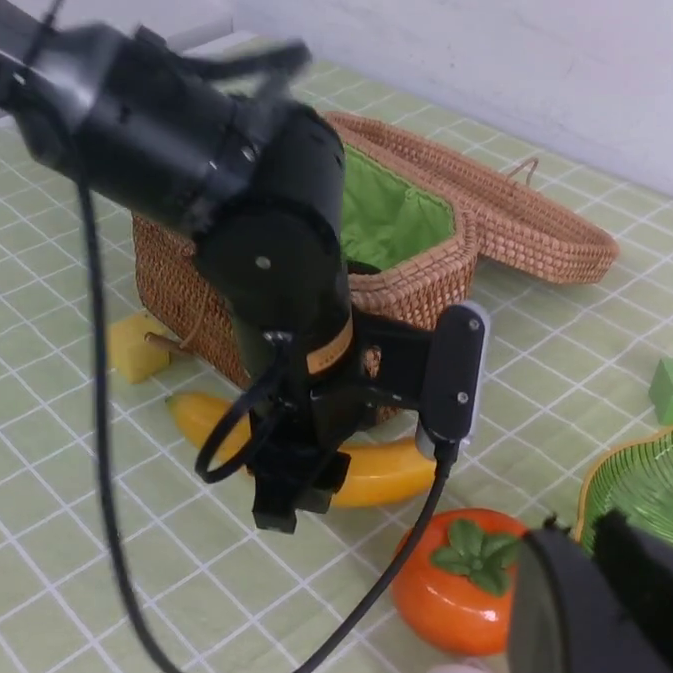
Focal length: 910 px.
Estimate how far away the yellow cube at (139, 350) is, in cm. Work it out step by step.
Actual size ≈ 4.7 cm
Edge pixels: (125, 318), (151, 375)
Size in the image = sqrt((151 - 125)^2 + (375 - 318)^2) = 63 px
Depth = focal length * actual size / size in the image = 910 * 4.7 / 63 = 67.9 cm
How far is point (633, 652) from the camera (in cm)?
8.6
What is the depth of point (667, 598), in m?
0.091
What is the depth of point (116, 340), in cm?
68.2
